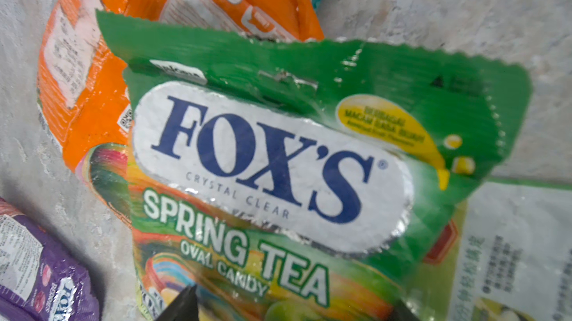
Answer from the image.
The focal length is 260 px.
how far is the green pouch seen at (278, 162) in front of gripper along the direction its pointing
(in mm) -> The green pouch seen at (278, 162) lies ahead of the gripper tips, along the gripper axis, by 7 mm.
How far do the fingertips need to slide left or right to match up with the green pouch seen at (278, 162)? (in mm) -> Lining my fingers up with the green pouch seen at (278, 162) takes a sideways move of 5 mm left.
